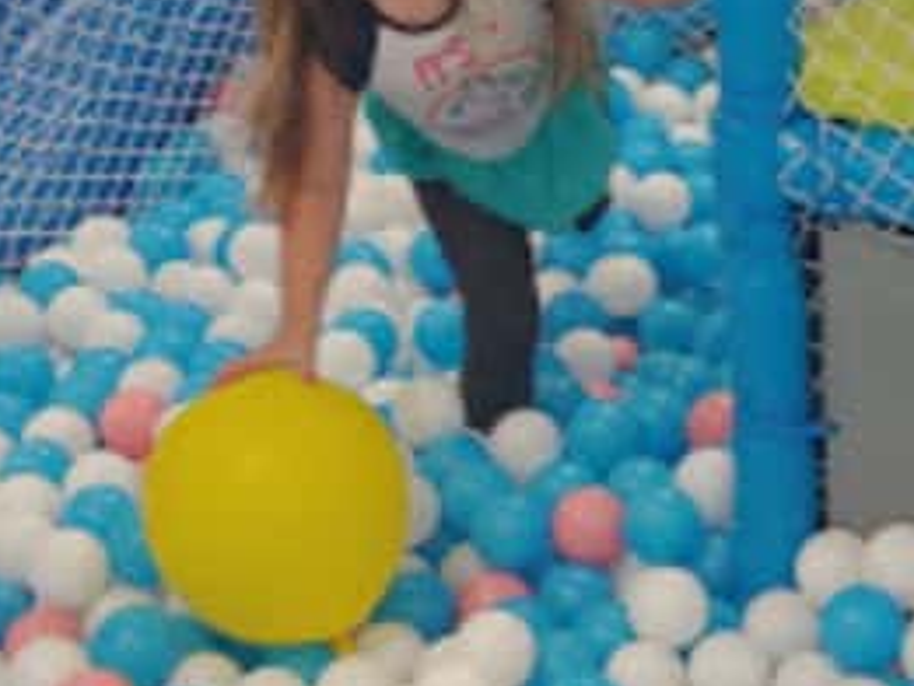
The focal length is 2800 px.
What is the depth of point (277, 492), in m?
2.543
